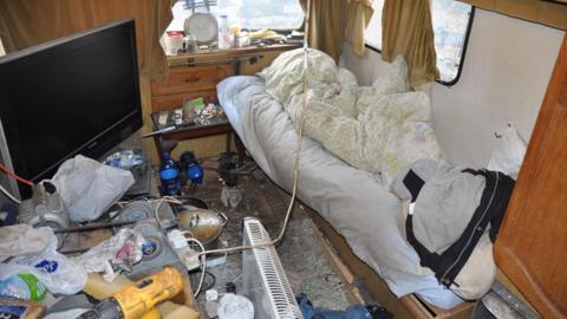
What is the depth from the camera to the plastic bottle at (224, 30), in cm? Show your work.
Opposite edges: (224, 14), (224, 49)
True span across the view ≈ 24.9 cm
Span in pixels = 49 − 14 = 35 px
Focal length ≈ 410 px
Distance = focal length × true span / span in pixels = 410 × 24.9 / 35 = 291.7 cm
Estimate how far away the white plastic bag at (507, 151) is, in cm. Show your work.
Opposite edges: (511, 123), (496, 171)
True span across the view ≈ 20.4 cm
Span in pixels = √((511 − 496)² + (171 − 123)²) = 50 px
Distance = focal length × true span / span in pixels = 410 × 20.4 / 50 = 167.3 cm
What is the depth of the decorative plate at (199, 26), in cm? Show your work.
Opposite edges: (183, 28), (218, 28)
True span across the view ≈ 24.5 cm
Span in pixels = 218 − 183 = 35 px
Distance = focal length × true span / span in pixels = 410 × 24.5 / 35 = 287.0 cm
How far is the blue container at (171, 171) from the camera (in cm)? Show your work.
Opposite edges: (167, 152), (171, 196)
True span across the view ≈ 27.2 cm
Span in pixels = √((171 − 167)² + (196 − 152)²) = 44 px
Distance = focal length × true span / span in pixels = 410 × 27.2 / 44 = 253.5 cm
